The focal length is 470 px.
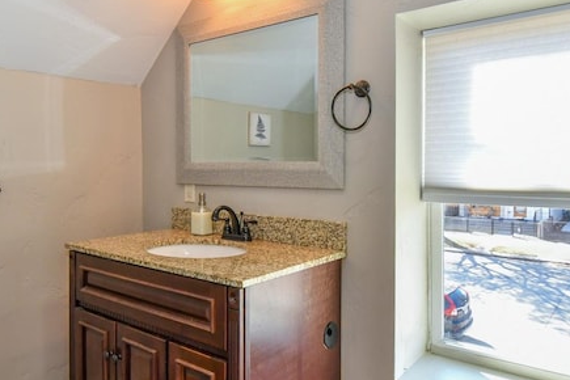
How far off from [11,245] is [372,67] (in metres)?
1.68

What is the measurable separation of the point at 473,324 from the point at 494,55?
36.6 inches

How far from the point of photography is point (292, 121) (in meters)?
1.87

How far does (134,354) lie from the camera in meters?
1.62

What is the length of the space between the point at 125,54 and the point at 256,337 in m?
1.56

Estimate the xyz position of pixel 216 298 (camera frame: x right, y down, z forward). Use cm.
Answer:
(-20, 32, 136)

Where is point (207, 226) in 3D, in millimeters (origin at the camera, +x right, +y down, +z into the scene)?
(-344, 161, 2061)

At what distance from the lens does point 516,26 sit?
1521 millimetres

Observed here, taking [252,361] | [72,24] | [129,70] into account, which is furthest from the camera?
[129,70]

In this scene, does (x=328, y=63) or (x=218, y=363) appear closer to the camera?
(x=218, y=363)

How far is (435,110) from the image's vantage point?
1.68 meters

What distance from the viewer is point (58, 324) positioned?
86.5 inches

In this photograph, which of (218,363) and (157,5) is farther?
(157,5)

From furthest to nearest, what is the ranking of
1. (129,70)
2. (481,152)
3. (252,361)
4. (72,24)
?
1. (129,70)
2. (72,24)
3. (481,152)
4. (252,361)

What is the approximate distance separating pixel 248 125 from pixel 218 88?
0.86ft

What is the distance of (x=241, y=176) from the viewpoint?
2.02m

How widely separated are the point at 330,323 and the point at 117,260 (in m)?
0.80

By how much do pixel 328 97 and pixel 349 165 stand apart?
0.88 feet

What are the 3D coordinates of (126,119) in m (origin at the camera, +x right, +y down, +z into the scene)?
(-0.83, -0.36, 2.42)

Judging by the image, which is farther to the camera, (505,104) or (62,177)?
(62,177)

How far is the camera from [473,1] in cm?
147

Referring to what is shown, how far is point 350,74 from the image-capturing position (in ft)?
5.62

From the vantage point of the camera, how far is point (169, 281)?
1485 mm
